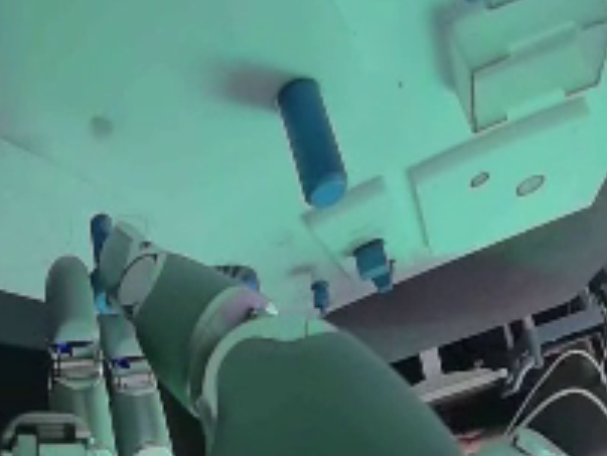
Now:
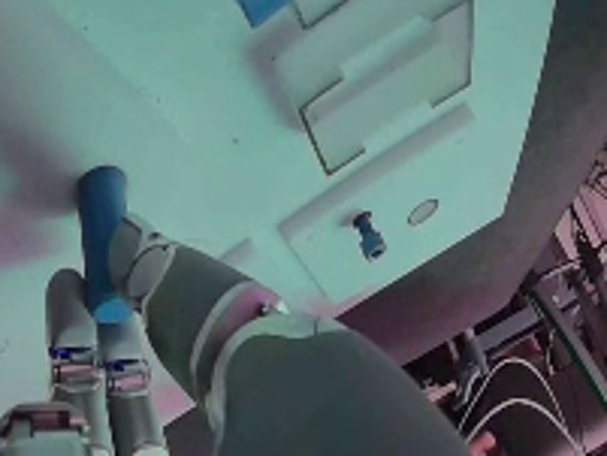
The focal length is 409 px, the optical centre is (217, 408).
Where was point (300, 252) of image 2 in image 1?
[421, 198]
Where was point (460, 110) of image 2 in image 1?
[579, 102]
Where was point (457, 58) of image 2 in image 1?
[590, 61]
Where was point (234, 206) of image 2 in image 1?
[382, 142]
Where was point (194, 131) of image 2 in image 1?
[375, 68]
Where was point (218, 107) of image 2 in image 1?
[398, 52]
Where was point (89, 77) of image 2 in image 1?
out of view
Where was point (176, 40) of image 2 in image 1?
out of view
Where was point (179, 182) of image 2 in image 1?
[348, 109]
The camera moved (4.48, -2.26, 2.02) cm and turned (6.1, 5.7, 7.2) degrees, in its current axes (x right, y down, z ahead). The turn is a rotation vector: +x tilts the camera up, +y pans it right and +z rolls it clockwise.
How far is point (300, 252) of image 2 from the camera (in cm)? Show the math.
Match in image 1: (421, 198)
Lens distortion: too large to triangulate
Depth by eye ≈ 22.3 cm
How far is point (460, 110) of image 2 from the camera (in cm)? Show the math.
Match in image 1: (579, 102)
Lens distortion: too large to triangulate
Depth by eye ≈ 16.0 cm
